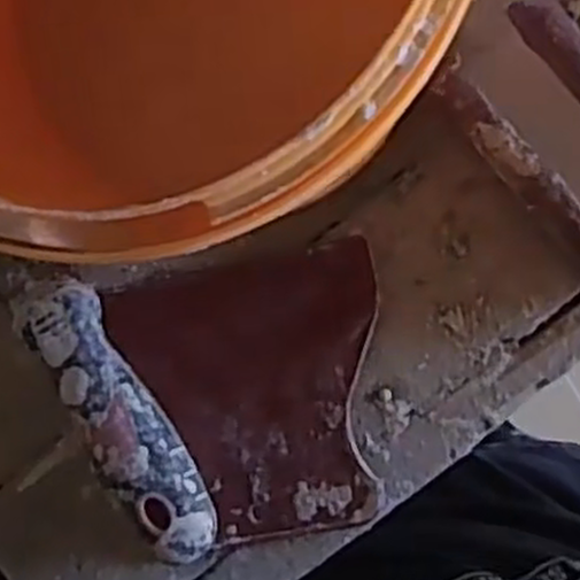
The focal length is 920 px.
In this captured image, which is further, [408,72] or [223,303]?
[223,303]

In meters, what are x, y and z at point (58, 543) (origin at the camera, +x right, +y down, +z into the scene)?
(-0.090, 0.098, 0.355)

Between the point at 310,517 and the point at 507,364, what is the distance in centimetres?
9.2

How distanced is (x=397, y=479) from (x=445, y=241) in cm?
9.0

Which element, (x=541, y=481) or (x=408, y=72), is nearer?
(x=408, y=72)

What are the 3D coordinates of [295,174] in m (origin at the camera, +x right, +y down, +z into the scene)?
(0.001, -0.024, 0.190)

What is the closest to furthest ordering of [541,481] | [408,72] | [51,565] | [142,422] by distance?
[408,72] < [142,422] < [51,565] < [541,481]

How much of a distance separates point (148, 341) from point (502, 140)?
0.148 meters

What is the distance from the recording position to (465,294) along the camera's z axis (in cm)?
33.1

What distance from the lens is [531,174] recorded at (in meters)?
0.302

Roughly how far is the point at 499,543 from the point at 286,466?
0.153 metres

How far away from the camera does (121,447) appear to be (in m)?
0.320

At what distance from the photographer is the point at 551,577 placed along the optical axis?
0.402 meters

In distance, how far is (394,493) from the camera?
1.102 ft

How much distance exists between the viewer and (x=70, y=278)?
13.58 inches

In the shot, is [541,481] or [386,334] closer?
[386,334]

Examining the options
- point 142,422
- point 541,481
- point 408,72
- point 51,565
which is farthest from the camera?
point 541,481

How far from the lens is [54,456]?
1.158 feet

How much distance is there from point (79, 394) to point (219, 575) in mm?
88

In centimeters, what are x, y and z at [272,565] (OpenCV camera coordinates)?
(-0.7, 10.4, 34.1)

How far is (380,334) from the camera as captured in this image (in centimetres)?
33.7

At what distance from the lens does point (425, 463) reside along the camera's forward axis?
33.4 centimetres

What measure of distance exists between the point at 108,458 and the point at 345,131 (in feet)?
0.586
